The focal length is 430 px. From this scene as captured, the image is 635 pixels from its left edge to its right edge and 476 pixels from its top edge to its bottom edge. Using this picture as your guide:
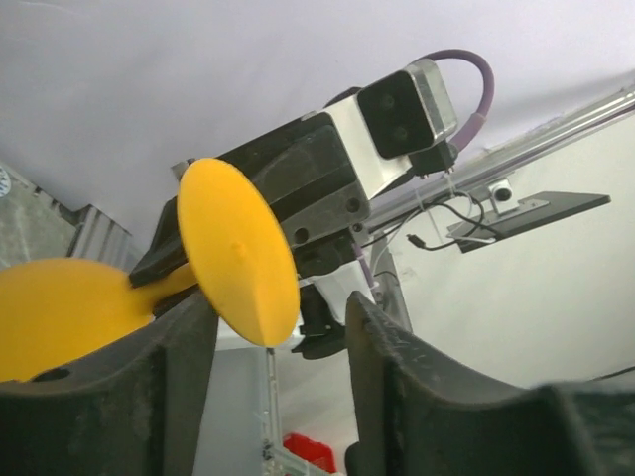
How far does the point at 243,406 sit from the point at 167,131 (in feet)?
1.666

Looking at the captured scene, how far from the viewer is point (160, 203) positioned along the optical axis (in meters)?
0.723

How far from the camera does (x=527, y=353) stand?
5.285ft

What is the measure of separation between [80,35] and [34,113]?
0.464ft

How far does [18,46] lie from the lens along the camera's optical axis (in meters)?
0.520

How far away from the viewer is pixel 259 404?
2.605ft

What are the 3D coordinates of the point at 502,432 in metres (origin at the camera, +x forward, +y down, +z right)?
(0.041, 0.018, 0.017)

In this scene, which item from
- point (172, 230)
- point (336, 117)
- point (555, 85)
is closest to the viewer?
point (172, 230)

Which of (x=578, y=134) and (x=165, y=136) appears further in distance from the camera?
(x=578, y=134)

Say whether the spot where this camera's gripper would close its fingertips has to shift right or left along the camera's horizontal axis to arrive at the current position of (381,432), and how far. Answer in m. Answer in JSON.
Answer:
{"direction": "right", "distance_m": 0.025}

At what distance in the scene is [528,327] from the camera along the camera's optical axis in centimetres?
149.8

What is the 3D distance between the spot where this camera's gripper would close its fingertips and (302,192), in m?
0.079

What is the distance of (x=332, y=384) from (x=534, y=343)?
0.752 m

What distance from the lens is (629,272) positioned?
4.471 ft

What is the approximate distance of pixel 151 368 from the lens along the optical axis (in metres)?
0.078

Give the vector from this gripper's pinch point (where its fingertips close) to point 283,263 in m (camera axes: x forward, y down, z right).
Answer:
(0.029, -0.008, -0.002)

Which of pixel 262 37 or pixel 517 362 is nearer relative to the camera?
pixel 262 37

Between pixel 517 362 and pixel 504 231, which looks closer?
pixel 504 231

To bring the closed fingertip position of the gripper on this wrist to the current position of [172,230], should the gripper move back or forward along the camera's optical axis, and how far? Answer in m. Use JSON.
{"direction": "forward", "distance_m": 0.060}

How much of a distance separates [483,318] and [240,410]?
93.7 centimetres

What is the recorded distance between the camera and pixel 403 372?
0.075m

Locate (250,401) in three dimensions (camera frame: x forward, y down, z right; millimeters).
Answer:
(796, 307, -126)

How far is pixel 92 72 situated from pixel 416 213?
1.813ft

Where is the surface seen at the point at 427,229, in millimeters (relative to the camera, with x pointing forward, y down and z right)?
(836, -16, 210)

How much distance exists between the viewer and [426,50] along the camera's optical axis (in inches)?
23.65

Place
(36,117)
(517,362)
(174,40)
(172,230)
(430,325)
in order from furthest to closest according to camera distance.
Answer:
(517,362), (430,325), (36,117), (174,40), (172,230)

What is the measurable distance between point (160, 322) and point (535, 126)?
29.77 inches
